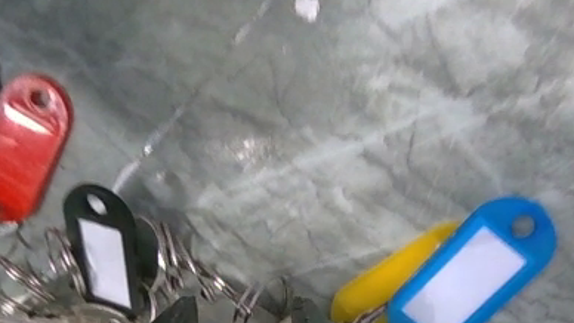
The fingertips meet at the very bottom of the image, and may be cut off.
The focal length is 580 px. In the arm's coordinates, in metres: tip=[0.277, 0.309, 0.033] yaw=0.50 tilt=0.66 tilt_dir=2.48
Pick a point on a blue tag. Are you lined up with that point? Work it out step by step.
Blue tag: at (506, 242)
Going straight down, the gripper lands at: (267, 283)
Gap right in the image ≈ 0.062 m
Gap up in the image ≈ 0.018 m
Image right, in the arm's axes = (cos(yaw), sin(yaw)) = (cos(0.50), sin(0.50)) = (0.878, 0.479)
Image up, in the arm's axes = (-sin(yaw), cos(yaw)) = (-0.479, 0.878)
Move = gap right · image right + gap up · image up = 0.062 · (0.878, 0.479) + 0.018 · (-0.479, 0.878) = (0.046, 0.046) m
Target = tip + move = (0.277, 0.309) + (0.046, 0.046) = (0.323, 0.355) m
Distance to move = √(0.046² + 0.046²) = 0.065 m
Lined up (within 0.02 m)? 0.065 ≥ 0.02, so no
